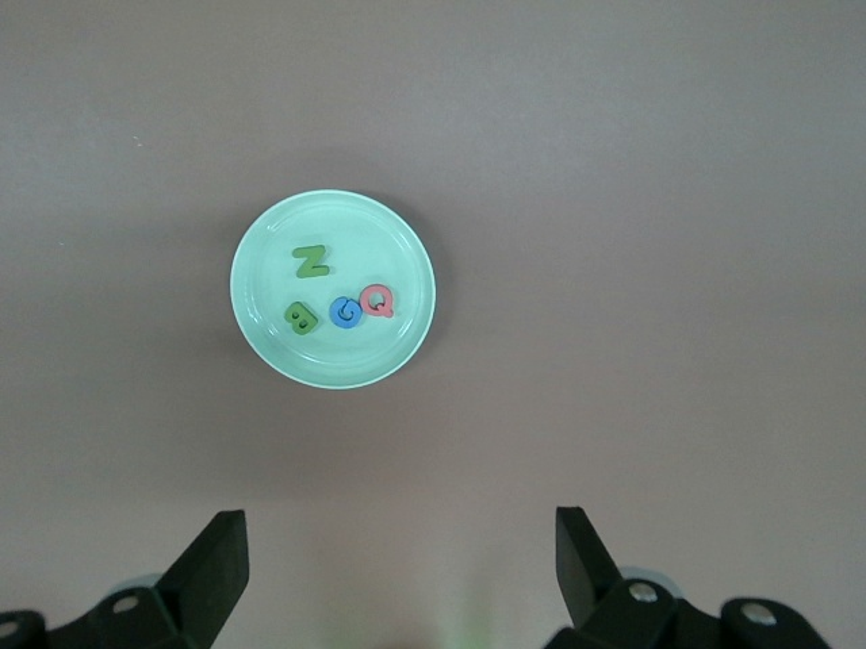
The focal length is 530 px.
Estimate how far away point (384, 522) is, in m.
0.614
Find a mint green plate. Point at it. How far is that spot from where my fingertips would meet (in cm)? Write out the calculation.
Where the fingertips would meet: pixel (401, 517), depth ~ 16.4 cm
Mint green plate: pixel (371, 246), depth ~ 51.8 cm
Ahead = object depth - fingertip depth = 51.8 - 16.4 = 35.4 cm
Right of the fingertips ~ -5.3 cm
Down from the fingertips ~ -13.9 cm
Distance = sqrt(ahead**2 + right**2 + down**2) = sqrt(35.4**2 + (-5.3)**2 + (-13.9)**2) = 38.4 cm
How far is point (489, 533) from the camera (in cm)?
62.3
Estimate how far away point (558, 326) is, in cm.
55.1
